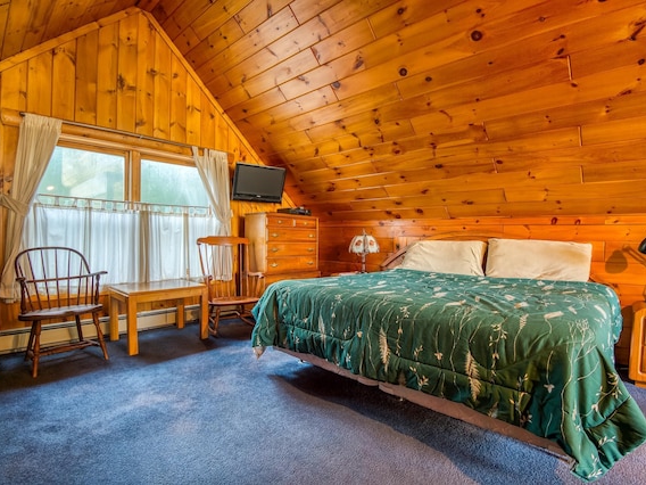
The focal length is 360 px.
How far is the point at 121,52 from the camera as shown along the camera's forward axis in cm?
335

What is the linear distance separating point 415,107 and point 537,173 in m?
1.09

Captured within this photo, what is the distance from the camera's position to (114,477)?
4.58ft

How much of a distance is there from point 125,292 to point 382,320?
210 centimetres

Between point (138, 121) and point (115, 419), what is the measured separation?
2684 mm

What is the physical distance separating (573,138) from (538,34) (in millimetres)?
781

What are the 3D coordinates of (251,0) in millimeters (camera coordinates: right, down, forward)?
(-545, -1858, 2777)

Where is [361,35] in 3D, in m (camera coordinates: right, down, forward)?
(0.28, -1.48, 2.58)

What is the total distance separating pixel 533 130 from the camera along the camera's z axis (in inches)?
98.9

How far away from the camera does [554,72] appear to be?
7.13ft

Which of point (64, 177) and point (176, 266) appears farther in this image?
point (176, 266)

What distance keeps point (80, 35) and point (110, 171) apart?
1.15m

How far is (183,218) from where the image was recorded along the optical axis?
12.4 feet

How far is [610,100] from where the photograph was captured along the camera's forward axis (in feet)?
7.07

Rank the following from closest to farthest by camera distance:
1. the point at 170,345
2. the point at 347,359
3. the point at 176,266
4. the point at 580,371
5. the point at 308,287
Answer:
1. the point at 580,371
2. the point at 347,359
3. the point at 308,287
4. the point at 170,345
5. the point at 176,266

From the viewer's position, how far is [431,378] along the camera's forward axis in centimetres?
157

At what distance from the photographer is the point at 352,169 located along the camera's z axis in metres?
3.72

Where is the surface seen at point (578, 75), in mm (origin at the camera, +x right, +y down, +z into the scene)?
(1544, -1007, 2133)

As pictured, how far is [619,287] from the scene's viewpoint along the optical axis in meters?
2.69

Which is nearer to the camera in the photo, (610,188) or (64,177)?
(610,188)

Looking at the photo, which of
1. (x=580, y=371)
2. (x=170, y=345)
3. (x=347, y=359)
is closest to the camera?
(x=580, y=371)

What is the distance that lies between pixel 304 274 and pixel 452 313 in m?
2.71

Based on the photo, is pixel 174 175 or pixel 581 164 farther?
pixel 174 175
